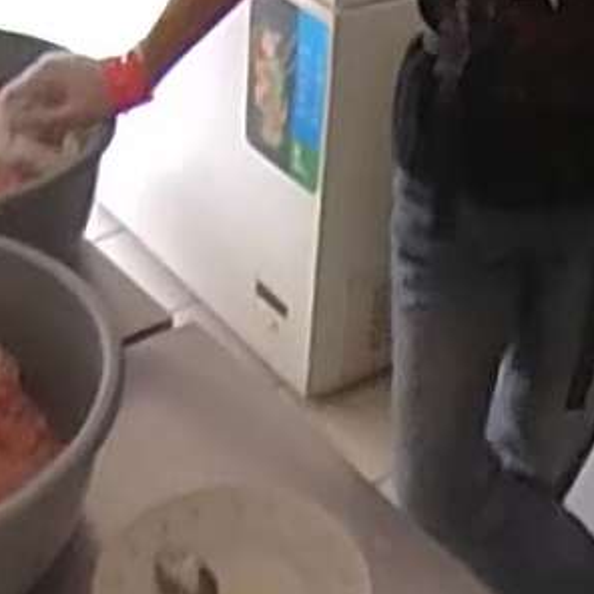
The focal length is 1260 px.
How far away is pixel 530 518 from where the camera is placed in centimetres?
163.4

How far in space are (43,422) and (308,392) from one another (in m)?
1.204

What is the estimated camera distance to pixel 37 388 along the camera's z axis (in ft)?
3.414

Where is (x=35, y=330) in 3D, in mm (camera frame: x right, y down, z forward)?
(-206, 26, 1006)

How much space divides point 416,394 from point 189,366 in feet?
0.864

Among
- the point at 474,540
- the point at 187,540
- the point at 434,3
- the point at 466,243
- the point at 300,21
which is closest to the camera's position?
the point at 187,540

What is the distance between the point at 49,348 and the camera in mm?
1000

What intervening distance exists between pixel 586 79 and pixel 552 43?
51 millimetres

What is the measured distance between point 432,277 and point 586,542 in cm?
52.7

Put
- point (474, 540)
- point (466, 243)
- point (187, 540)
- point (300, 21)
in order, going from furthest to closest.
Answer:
point (300, 21)
point (474, 540)
point (466, 243)
point (187, 540)

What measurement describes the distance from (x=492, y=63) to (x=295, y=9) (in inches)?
28.79

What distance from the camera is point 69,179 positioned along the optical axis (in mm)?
1253

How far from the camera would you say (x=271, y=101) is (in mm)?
2050

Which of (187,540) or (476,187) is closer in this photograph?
(187,540)

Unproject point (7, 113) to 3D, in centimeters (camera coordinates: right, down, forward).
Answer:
(-27.6, -17.5, 121.7)

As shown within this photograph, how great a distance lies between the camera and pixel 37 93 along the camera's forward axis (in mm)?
1221

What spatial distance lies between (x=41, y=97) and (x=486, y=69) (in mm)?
432

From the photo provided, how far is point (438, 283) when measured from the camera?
1.390m

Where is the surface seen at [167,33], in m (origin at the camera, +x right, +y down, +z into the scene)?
(-0.123, -0.251, 1.206)

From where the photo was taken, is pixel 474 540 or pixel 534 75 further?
pixel 474 540

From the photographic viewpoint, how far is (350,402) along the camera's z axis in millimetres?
2309

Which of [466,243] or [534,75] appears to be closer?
[534,75]

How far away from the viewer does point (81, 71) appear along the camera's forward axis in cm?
122.3
